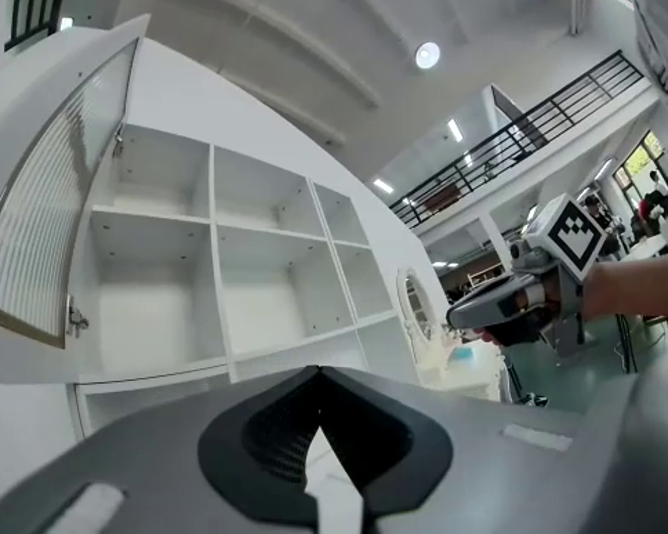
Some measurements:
Measured in 3D, the distance from the spot at column 429, row 217 to the spot at column 411, row 166 is 2.1 m.
The 3D distance between the spot at column 485, row 200 and the spot at column 478, row 348 comes to 2.9 m.
The Euclidean distance from the spot at column 269, row 98 to the spot at column 416, row 295 measures 4.4 m.
The spot at column 485, row 200 sits 3.2 m from the camera.
The spot at column 416, row 295 sits 1.8 m from the camera.
From the lens, the spot at column 478, row 348 is about 1.4 m away.
The camera is separated from the spot at column 411, row 166 by 5.2 m.
The distance from the camera to the spot at column 429, row 217 is 4.0 m.
